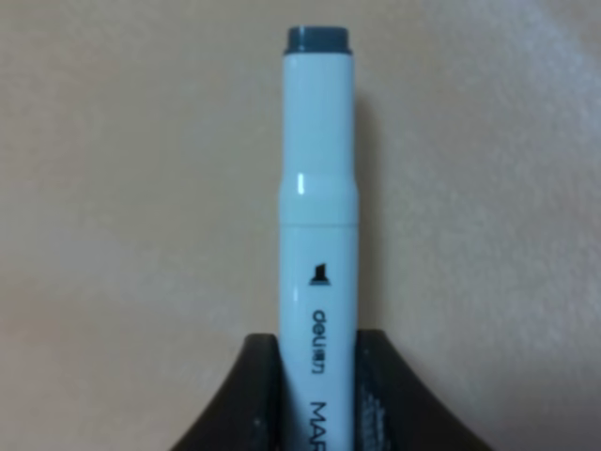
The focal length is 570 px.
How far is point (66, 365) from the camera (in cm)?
14.3
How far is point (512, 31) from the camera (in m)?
0.13
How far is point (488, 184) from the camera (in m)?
0.13
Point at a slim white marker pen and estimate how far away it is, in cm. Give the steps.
Location: (317, 190)
Edges: (279, 238), (356, 239)
Apparent size = sqrt((356 - 279)**2 + (239 - 238)**2) = 77 px
Physical size ~ 1.5 cm
Depth = focal length * physical size / apparent size = 570 * 1.5 / 77 = 11.1 cm
